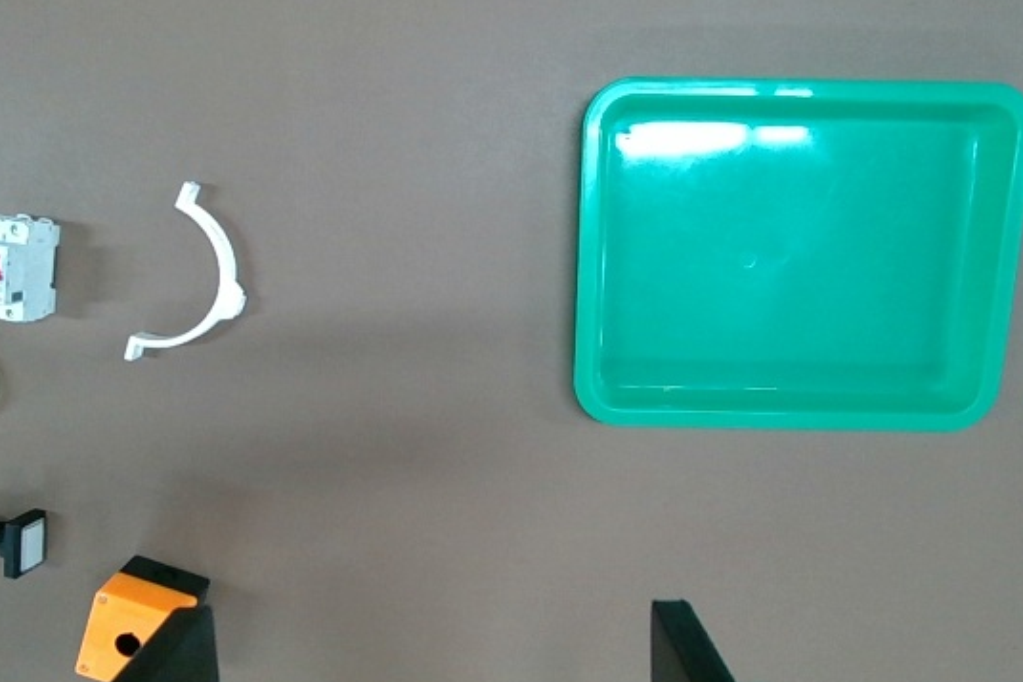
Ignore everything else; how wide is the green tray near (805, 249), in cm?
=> 33.3
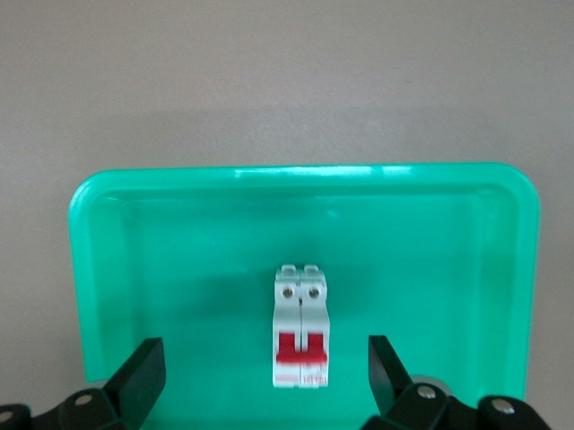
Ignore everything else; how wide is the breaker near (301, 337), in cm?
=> 3.5
